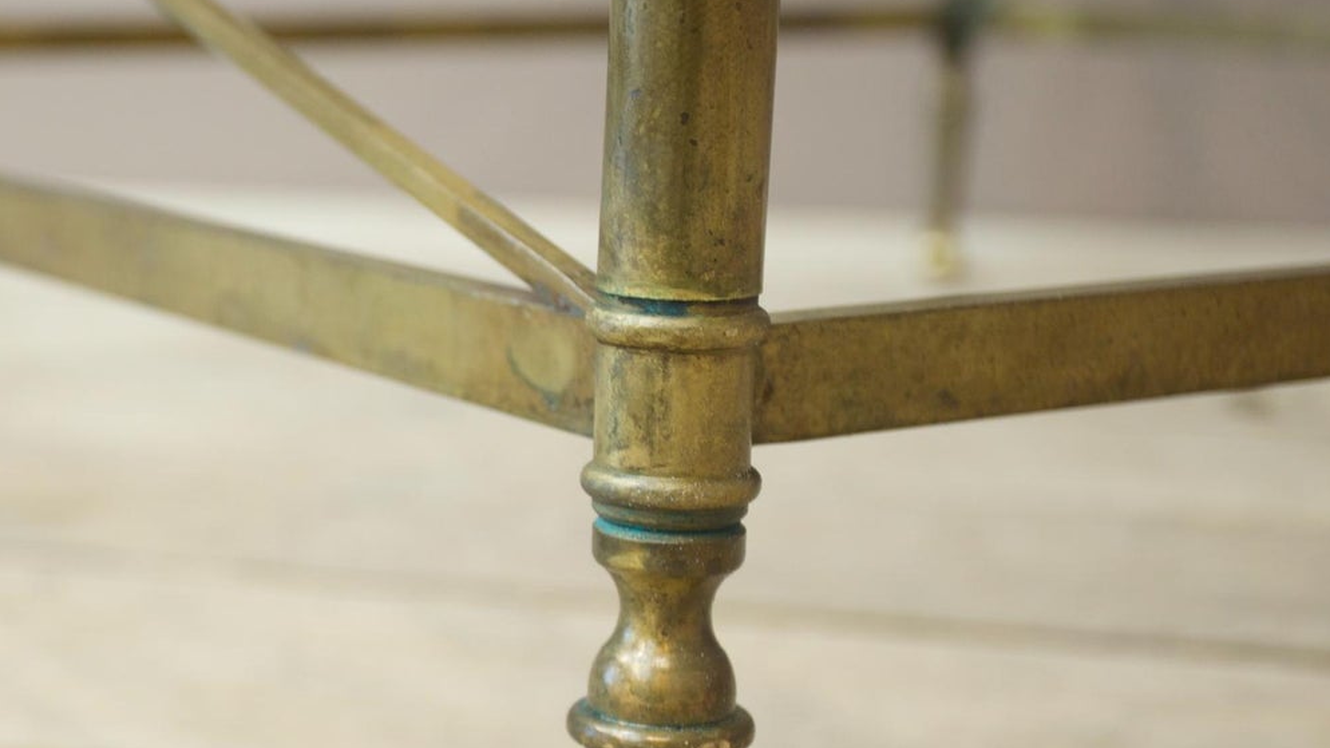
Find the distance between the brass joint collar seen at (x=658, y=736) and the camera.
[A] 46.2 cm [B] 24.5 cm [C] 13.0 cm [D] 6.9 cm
A
